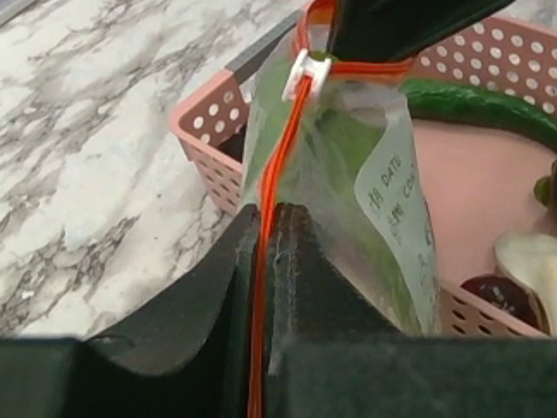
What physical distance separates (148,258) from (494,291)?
0.235m

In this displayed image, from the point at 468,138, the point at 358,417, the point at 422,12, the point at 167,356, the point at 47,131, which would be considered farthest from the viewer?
the point at 47,131

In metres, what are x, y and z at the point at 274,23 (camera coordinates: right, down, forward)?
(-0.004, -0.177, 0.628)

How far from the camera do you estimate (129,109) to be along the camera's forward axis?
0.583 m

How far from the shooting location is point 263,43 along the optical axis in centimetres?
46.9

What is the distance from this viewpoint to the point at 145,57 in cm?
62.8

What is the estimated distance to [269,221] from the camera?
131mm

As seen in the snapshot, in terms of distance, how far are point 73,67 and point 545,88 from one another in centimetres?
42.6

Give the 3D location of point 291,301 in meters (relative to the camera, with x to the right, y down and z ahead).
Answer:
(0.002, 0.012, 0.091)

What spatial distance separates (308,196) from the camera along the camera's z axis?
166 mm

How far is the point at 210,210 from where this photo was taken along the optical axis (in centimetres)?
49.4

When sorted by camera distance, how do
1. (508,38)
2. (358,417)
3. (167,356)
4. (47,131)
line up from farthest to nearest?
(47,131) → (508,38) → (167,356) → (358,417)

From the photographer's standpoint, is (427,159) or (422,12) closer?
(422,12)

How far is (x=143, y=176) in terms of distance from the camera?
1.732ft

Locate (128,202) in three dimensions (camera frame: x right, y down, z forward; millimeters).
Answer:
(-113, -6, 513)

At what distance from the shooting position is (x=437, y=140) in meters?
0.495

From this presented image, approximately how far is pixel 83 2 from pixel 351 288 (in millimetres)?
693

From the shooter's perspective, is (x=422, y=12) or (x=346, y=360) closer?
(x=346, y=360)

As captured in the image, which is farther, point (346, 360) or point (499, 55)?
point (499, 55)

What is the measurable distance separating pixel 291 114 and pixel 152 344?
100mm

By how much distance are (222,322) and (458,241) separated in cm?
37.1

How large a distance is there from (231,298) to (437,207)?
379mm

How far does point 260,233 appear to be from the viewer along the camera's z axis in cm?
12.4
